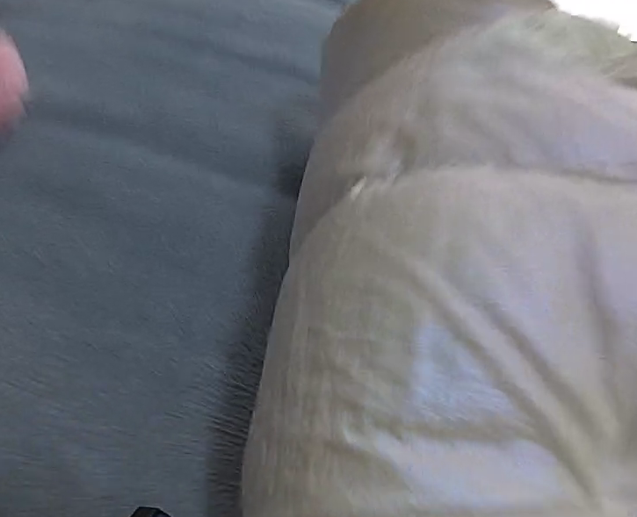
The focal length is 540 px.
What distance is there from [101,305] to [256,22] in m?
0.341

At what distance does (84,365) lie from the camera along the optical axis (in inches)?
8.76

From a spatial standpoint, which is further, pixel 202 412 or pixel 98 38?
pixel 98 38

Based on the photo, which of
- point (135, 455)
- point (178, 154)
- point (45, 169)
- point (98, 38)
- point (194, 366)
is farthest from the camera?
point (98, 38)

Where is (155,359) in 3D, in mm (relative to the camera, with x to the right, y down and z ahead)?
(-74, 43, 234)

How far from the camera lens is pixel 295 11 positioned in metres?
0.524

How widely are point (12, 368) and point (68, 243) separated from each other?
74 mm

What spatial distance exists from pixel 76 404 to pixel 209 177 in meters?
0.157

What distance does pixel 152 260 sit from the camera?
269mm

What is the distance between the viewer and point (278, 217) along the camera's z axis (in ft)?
1.026

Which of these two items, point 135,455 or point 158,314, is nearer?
point 135,455

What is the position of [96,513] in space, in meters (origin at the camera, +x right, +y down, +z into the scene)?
(-0.089, 0.092, 0.180)

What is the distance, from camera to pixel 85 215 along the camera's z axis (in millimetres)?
276

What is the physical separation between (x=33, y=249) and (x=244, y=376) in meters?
0.129

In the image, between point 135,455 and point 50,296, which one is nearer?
point 135,455

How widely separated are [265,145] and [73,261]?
0.488 feet

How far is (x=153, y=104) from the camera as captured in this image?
0.352 meters

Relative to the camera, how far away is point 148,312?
0.249 metres

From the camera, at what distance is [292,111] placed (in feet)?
1.265

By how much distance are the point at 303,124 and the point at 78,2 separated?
10.79 inches

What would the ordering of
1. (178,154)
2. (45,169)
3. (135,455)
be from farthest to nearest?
(178,154)
(45,169)
(135,455)

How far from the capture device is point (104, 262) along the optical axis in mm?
261

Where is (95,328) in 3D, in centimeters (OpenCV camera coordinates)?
(-10.4, 2.8, 23.6)
